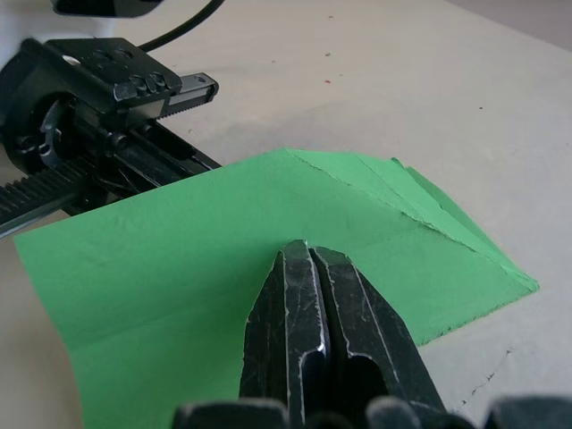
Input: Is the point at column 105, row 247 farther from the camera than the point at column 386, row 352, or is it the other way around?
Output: the point at column 105, row 247
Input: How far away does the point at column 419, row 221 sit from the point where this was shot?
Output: 11.3 cm
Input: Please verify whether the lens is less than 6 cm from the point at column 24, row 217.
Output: no
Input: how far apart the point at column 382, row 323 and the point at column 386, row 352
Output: 0.6 cm
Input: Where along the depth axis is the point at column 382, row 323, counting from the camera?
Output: 6.5 cm
